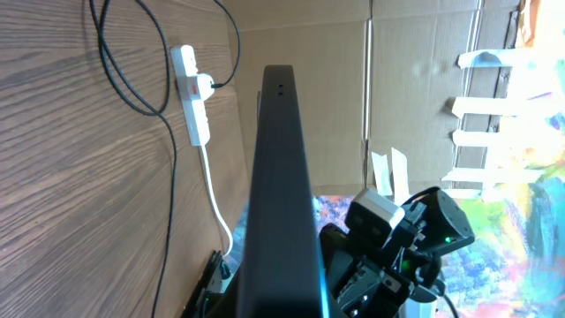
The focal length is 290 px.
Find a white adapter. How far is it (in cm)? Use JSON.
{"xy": [195, 83], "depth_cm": 56.1}
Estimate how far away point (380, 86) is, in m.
0.941
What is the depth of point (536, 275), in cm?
114.1
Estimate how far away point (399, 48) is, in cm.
90.2
